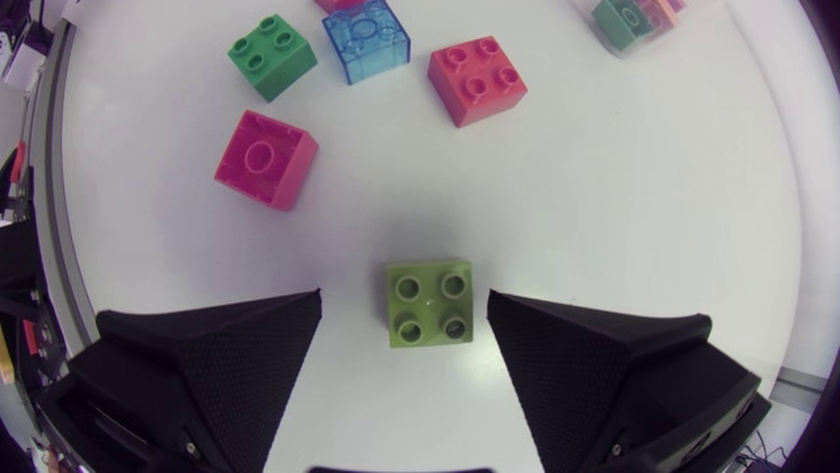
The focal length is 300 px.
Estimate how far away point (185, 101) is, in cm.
12.5
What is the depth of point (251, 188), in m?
0.103
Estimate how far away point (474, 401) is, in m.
0.122
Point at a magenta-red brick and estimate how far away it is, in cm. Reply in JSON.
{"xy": [265, 158], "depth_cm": 10.8}
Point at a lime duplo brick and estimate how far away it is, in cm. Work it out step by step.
Location: (429, 301)
Edge pixels: (387, 306), (471, 301)
Size in pixels = √((471 - 387)² + (306 - 301)²) = 84 px
True size ≈ 3.1 cm
Depth = focal length · true size / size in pixels = 300 · 3.1 / 84 = 11.1 cm
